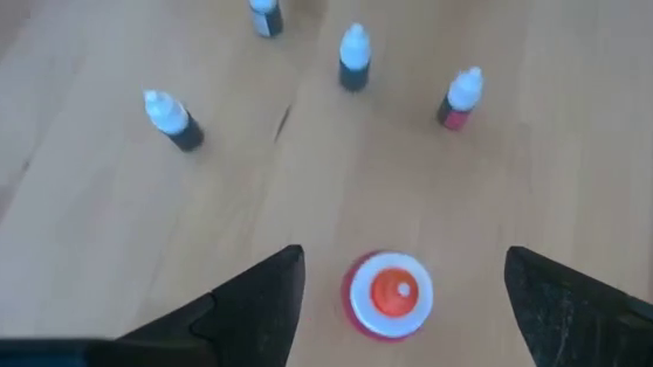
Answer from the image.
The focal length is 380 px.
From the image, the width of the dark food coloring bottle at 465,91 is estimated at 17 millimeters.
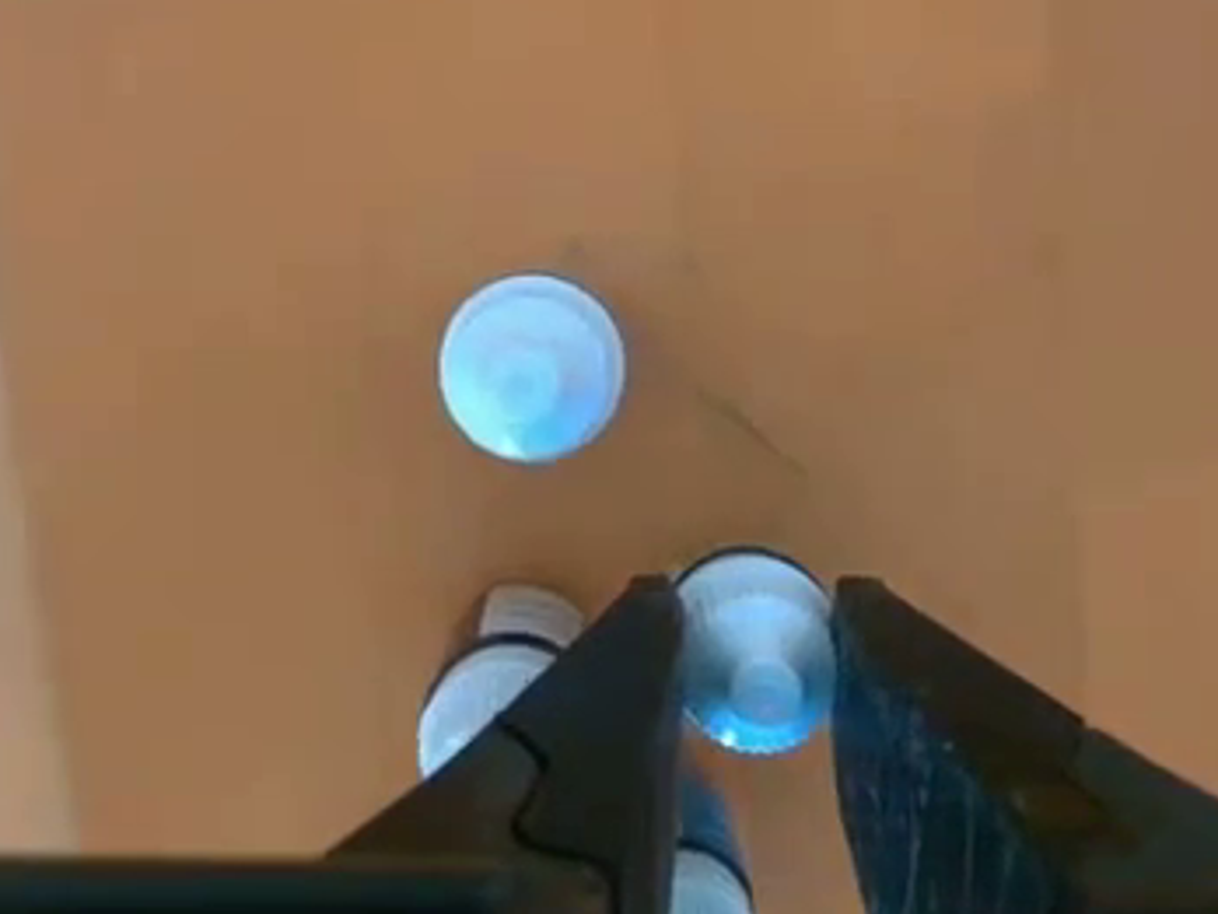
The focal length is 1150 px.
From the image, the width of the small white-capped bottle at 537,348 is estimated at 18 millimeters.
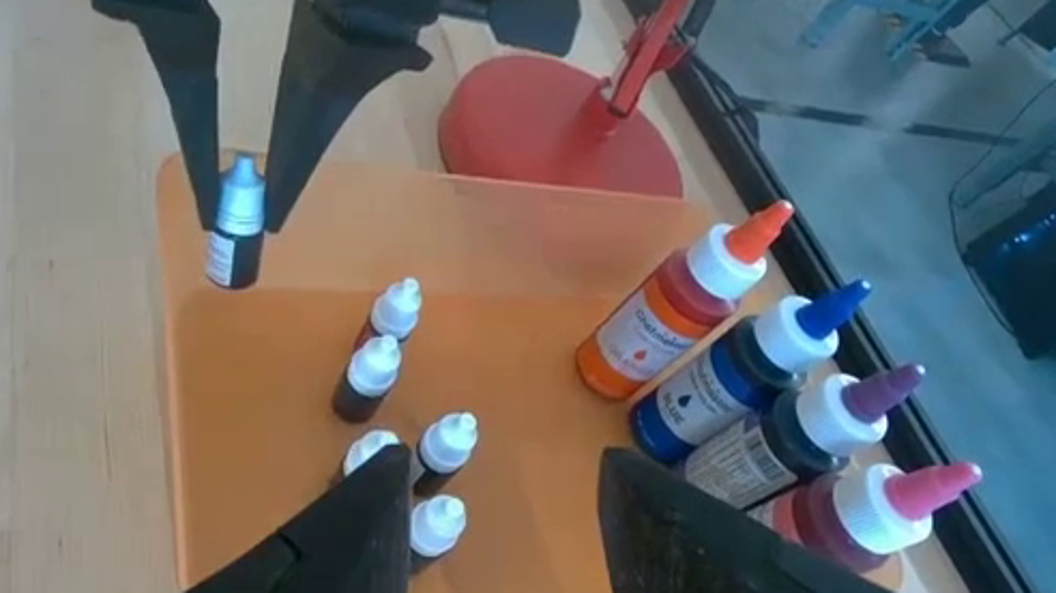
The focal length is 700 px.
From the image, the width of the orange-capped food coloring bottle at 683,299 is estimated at 34 millimeters.
